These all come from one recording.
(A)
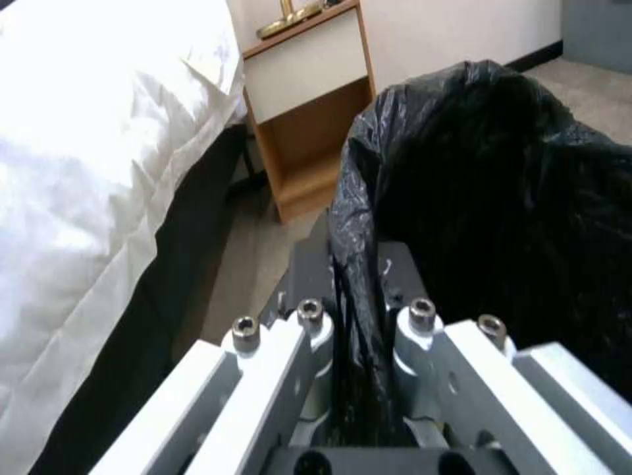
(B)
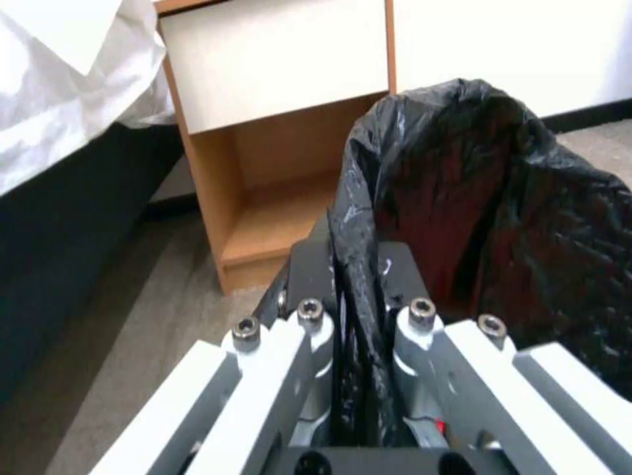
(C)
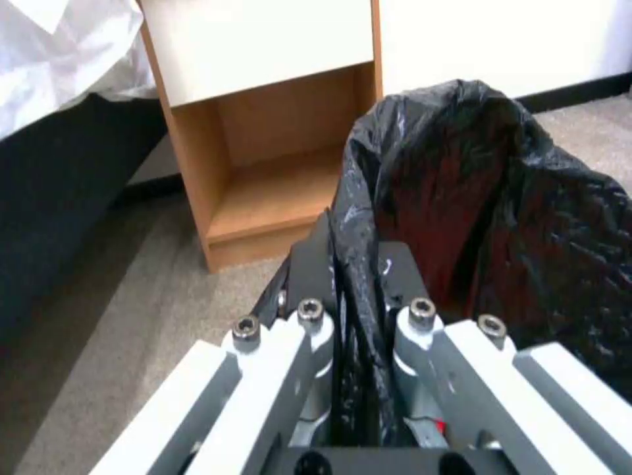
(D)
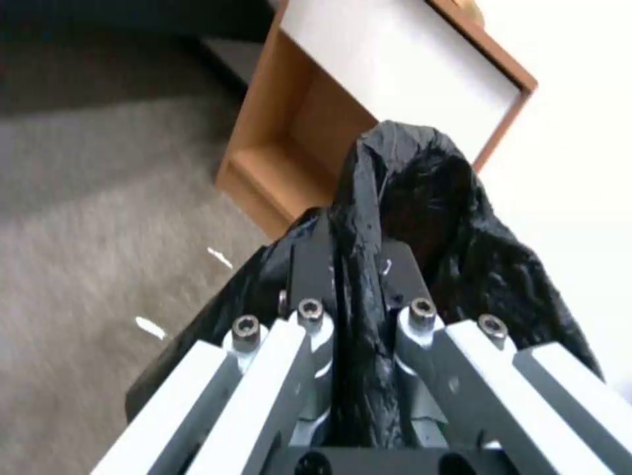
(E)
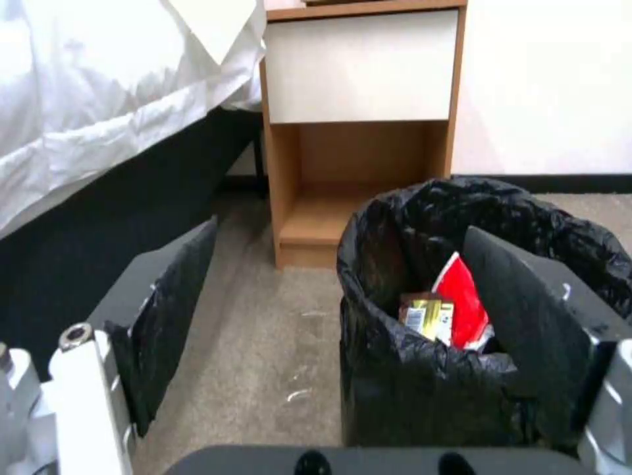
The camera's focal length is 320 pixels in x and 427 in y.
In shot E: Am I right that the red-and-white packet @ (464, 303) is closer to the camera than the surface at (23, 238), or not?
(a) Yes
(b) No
b
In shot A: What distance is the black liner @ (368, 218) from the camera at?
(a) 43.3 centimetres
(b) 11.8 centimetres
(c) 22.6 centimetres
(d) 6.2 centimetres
b
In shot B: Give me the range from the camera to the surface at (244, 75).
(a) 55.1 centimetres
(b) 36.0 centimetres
a
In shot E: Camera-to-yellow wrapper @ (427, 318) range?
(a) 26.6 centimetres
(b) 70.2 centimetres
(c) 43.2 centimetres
c
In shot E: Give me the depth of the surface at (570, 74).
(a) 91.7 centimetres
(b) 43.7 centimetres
a
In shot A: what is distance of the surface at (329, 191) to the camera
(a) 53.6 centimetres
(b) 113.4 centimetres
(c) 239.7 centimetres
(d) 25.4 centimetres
b
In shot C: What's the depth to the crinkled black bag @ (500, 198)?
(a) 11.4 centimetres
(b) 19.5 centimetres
b
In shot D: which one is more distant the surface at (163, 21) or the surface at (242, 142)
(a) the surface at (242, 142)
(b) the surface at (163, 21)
a
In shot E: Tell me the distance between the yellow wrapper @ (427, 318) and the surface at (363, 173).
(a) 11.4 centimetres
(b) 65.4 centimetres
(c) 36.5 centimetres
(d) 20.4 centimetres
b
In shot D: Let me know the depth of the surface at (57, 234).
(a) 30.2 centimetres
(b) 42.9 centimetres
b
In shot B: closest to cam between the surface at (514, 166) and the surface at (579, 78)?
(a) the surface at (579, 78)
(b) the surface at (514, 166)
b
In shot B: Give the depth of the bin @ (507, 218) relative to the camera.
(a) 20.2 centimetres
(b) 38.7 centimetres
a
